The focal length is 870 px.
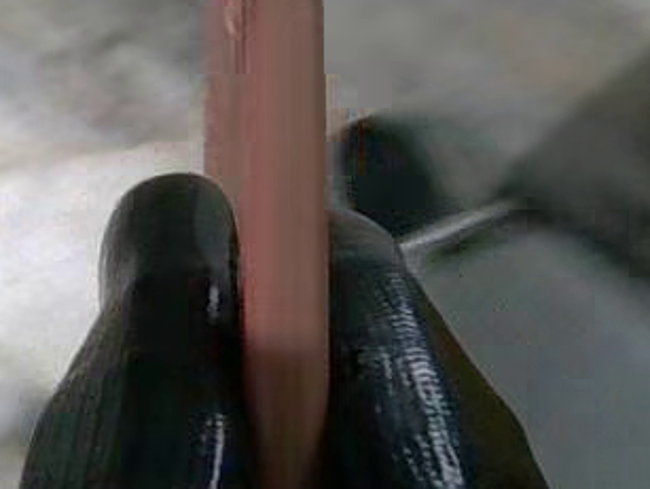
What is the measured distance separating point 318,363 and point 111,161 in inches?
23.17

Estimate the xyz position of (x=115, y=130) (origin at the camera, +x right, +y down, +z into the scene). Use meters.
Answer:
(-0.158, -0.086, 0.623)

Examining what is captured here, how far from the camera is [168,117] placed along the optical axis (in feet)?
2.05

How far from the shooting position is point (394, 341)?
0.07 meters

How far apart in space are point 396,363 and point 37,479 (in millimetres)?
27

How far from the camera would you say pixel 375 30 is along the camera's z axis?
2.074 ft

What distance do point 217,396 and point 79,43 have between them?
60.0cm

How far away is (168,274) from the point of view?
0.07 m

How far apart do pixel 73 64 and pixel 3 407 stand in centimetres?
27.2

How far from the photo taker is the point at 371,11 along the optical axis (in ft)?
2.07

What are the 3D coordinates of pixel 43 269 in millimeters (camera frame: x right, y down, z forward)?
(-216, 20, 632)

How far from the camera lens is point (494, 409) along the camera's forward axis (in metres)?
0.07

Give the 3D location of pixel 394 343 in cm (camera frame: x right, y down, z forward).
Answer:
(0.5, 0.7, 6.6)

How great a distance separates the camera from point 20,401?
2.115 feet

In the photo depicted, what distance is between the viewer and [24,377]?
0.64 metres

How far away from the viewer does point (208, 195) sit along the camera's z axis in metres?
0.08
